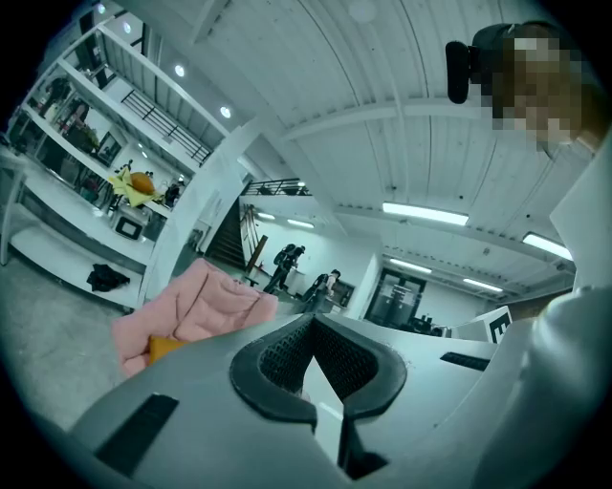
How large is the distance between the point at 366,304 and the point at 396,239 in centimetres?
232.2

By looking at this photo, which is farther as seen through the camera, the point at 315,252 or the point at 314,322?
the point at 315,252

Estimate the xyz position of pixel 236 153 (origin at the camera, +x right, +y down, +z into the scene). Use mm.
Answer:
(-890, -1123, 1501)

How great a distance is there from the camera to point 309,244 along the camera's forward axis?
4.692 meters

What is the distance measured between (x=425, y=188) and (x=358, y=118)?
4.578ft

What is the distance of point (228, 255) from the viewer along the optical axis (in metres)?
3.952

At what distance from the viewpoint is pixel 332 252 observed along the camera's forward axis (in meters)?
4.302

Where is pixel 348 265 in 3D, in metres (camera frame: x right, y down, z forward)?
(1.103, 0.610, 3.954)

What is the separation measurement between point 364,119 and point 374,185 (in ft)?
4.097

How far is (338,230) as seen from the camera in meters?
4.484

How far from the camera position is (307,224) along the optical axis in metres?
4.909

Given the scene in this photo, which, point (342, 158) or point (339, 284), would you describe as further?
point (339, 284)

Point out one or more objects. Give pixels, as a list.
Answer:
- orange cushion (160, 346)

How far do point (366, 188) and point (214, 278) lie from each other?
101.99 inches

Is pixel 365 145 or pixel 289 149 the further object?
pixel 289 149

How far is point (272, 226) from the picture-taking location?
5.484 metres

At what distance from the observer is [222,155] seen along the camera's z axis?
137.1 cm

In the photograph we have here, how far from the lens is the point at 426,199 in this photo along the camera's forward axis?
1873mm
